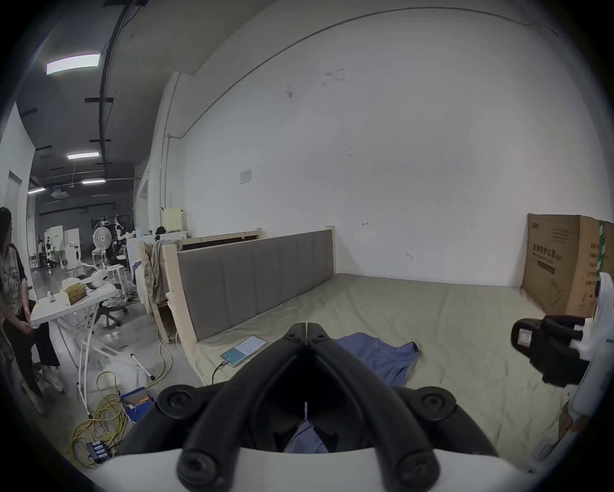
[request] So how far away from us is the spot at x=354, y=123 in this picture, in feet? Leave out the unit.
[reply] 4.1
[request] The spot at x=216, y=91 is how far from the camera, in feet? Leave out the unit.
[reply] 7.6
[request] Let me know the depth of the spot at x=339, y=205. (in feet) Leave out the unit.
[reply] 4.8
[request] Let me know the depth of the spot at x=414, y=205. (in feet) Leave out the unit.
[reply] 3.7
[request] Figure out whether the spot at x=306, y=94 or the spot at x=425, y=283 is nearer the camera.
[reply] spot at x=425, y=283
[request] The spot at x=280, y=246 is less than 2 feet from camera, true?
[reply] Nope.
